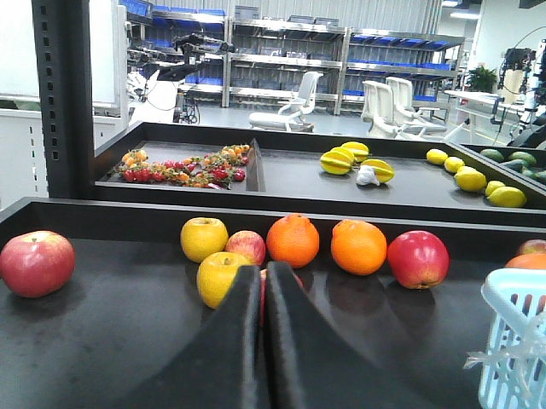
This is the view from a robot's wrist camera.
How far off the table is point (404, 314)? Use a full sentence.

Measured up from the table, point (404, 314) is at 0.000 meters.

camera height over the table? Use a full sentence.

The lens's height over the table is 0.362 meters.

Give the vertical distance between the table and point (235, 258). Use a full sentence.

Relative to the table, the height of point (235, 258) is 0.062 meters.

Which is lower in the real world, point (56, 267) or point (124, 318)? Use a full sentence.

The one that's lower is point (124, 318).

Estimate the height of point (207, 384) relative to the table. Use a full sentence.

Measured up from the table, point (207, 384) is at 0.311 meters.

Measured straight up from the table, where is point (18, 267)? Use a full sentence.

Relative to the table, the height of point (18, 267) is 0.057 meters.

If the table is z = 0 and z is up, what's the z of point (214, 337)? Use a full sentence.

Relative to the table, the height of point (214, 337) is 0.307 meters.

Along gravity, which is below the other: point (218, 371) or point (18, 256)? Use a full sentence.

The one that's lower is point (18, 256).

